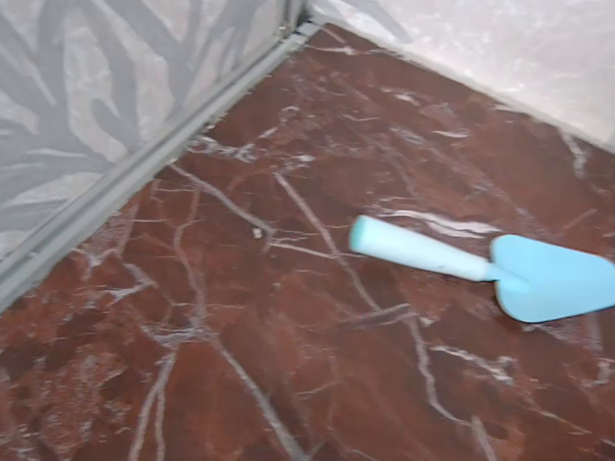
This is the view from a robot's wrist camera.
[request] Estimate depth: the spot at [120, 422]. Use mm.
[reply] Approximately 263 mm.
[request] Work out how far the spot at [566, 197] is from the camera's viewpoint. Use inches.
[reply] Approximately 17.1 in.
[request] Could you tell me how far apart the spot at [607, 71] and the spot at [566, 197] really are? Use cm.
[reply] Approximately 14.4 cm.
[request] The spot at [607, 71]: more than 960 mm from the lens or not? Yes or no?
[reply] No.
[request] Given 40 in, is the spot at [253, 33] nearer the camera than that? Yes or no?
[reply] Yes.
